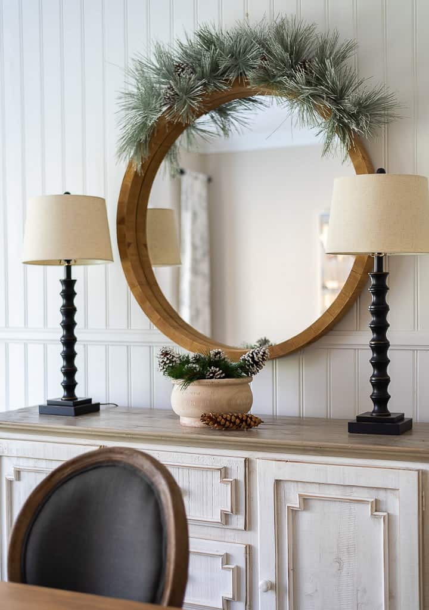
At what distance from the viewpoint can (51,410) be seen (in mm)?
2402

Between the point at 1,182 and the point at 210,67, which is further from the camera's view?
the point at 1,182

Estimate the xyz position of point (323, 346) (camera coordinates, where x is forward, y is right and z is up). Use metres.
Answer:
(2.31, 0.35, -0.13)

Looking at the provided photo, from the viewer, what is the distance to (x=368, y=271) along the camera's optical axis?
86.6 inches

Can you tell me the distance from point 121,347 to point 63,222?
533 millimetres

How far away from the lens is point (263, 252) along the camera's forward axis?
93.9 inches

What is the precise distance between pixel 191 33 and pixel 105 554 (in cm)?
186

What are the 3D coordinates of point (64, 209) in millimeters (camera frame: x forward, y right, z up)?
(2381, -492, 313)

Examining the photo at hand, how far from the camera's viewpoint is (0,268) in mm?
2896

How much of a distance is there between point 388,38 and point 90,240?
3.72 ft

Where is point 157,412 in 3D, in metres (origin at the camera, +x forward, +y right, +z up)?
(2.43, -0.19, -0.36)

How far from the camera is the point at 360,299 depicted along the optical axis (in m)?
2.25

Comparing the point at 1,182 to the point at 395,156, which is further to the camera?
the point at 1,182

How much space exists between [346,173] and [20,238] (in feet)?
4.33

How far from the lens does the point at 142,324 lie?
2.61 meters

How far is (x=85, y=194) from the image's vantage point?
8.91 ft

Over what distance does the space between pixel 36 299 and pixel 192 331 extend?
0.71 metres

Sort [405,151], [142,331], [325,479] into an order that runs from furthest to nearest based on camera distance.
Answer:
[142,331] → [405,151] → [325,479]

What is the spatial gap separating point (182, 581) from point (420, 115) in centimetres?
160

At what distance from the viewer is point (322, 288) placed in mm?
2299

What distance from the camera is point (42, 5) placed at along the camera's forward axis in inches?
111

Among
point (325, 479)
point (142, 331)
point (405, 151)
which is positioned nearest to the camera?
point (325, 479)

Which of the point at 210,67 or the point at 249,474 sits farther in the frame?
the point at 210,67
